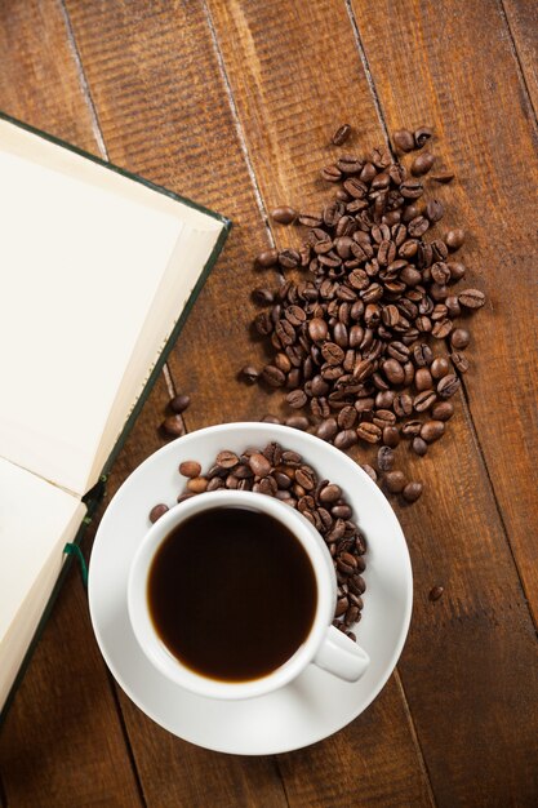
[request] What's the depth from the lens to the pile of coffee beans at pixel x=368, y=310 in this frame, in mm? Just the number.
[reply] 585
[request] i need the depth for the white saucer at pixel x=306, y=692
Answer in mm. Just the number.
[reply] 545
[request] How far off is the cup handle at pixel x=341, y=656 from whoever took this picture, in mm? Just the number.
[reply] 488
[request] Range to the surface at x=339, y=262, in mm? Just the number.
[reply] 590
